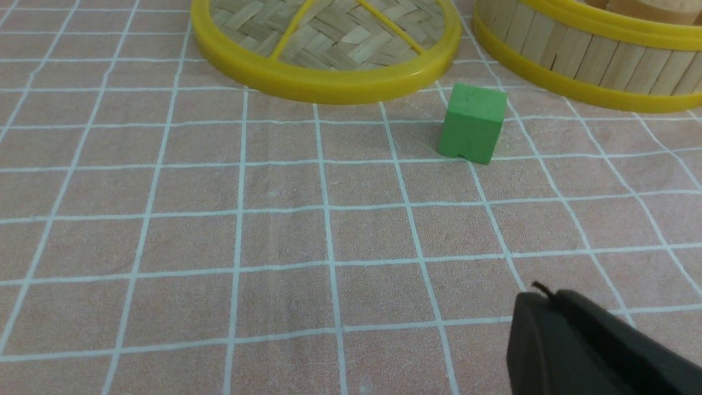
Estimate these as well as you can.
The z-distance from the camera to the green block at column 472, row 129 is 30.8 centimeters.
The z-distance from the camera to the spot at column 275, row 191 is 29.0 centimeters.
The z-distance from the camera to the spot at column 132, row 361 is 21.3 centimeters.
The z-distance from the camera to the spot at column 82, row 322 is 22.3 centimeters.
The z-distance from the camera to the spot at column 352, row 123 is 34.1 centimeters.
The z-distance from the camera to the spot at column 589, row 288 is 26.2 centimeters.
